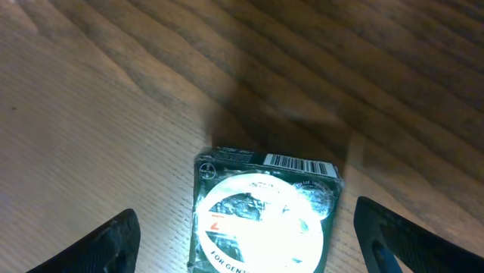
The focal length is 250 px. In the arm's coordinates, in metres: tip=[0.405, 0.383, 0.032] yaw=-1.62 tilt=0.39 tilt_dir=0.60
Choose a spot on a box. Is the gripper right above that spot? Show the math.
Box: at (264, 216)
Spot straight below the gripper: (246, 212)
Error right in the image ~ 0.008 m
Error up in the image ~ -0.001 m
Image right, in the arm's axes = (cos(yaw), sin(yaw)) = (cos(-1.62), sin(-1.62)) = (-0.049, -0.999)
Image up, in the arm's axes = (-sin(yaw), cos(yaw)) = (0.999, -0.049)
Move = error right * image right + error up * image up = 0.008 * (-0.049, -0.999) + (-0.001) * (0.999, -0.049) = (-0.001, -0.008) m
Goal = tip + move = (0.405, 0.383) + (-0.001, -0.008) = (0.404, 0.375) m
Distance to move = sqrt((-0.001)**2 + (-0.008)**2) = 0.008 m
Lined up (within 0.02 m)? 0.008 < 0.02, so yes
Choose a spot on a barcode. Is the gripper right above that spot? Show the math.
Barcode: at (291, 161)
Spot straight below the gripper: (246, 212)
Error right in the image ~ 0.018 m
Error up in the image ~ 0.022 m
Image right, in the arm's axes = (cos(yaw), sin(yaw)) = (cos(-1.62), sin(-1.62)) = (-0.049, -0.999)
Image up, in the arm's axes = (-sin(yaw), cos(yaw)) = (0.999, -0.049)
Move = error right * image right + error up * image up = 0.018 * (-0.049, -0.999) + 0.022 * (0.999, -0.049) = (0.021, -0.019) m
Goal = tip + move = (0.405, 0.383) + (0.021, -0.019) = (0.426, 0.364) m
Distance to move = sqrt(0.021**2 + (-0.019)**2) = 0.028 m
Lined up (within 0.02 m)? 0.028 >= 0.02, so no
